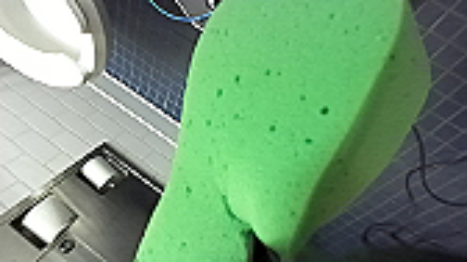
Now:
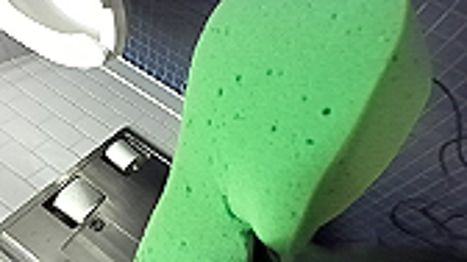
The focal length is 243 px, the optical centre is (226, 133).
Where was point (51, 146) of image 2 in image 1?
[26, 160]
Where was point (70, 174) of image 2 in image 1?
[43, 190]
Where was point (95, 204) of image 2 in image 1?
[67, 224]
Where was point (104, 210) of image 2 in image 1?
[75, 229]
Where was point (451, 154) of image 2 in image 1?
[415, 182]
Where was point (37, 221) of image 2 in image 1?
[3, 241]
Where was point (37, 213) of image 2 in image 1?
[3, 232]
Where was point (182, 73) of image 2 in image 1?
[164, 90]
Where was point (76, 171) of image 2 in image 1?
[50, 187]
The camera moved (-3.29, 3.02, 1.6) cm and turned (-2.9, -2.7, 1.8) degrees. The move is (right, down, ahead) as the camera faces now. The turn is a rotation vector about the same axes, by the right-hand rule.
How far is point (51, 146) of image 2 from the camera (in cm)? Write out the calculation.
Match in image 1: (26, 160)
Lens distortion: small
Corrected for the turn = (26, 160) rotated by (2.9, 2.7, -1.8) degrees = (46, 153)
Parallax in y = 153 - 146 = 7 px, too small to triangulate
Depth by eye ≈ 87.4 cm
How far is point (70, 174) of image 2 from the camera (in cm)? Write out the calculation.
Match in image 1: (43, 190)
Lens distortion: small
Corrected for the turn = (43, 190) rotated by (2.9, 2.7, -1.8) degrees = (64, 181)
Parallax in y = 181 - 174 = 7 px, too small to triangulate
Depth by eye ≈ 80.9 cm
